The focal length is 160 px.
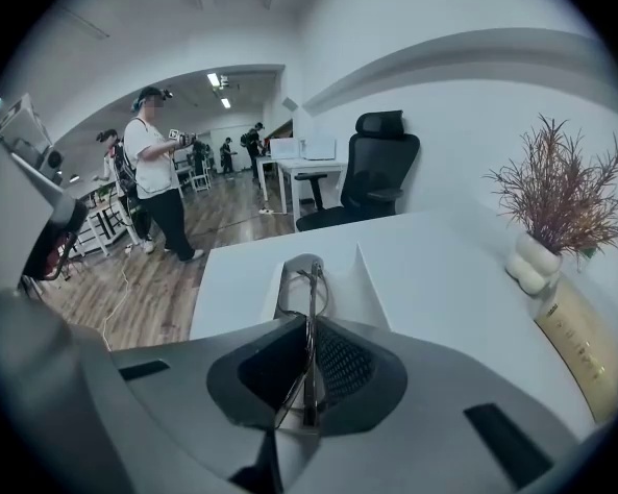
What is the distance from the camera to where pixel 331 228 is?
0.305 metres

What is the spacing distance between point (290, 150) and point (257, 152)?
111.45 inches

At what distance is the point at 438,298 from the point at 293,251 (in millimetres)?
215

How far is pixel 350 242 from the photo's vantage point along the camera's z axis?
0.875 ft

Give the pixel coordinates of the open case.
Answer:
[365, 286]

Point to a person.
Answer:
[157, 166]

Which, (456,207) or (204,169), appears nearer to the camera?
(456,207)

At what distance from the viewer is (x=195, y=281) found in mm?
1196

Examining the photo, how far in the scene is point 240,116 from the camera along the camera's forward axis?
3749 mm

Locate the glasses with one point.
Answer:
(309, 338)

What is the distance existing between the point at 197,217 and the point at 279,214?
4.837ft

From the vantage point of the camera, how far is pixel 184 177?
3750 millimetres

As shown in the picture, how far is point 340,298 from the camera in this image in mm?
173

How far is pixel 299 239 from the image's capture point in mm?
278

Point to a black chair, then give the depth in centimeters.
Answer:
[369,175], 95.7 centimeters

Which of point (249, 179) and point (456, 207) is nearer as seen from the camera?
point (456, 207)

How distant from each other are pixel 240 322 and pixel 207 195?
4213 millimetres

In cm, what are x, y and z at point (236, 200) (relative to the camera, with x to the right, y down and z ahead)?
(-142.8, -90.2, 286.0)

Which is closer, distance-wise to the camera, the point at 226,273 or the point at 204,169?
the point at 226,273

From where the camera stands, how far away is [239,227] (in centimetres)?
197.1

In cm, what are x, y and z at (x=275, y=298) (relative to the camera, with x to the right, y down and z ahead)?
(-3.3, 5.1, 15.2)
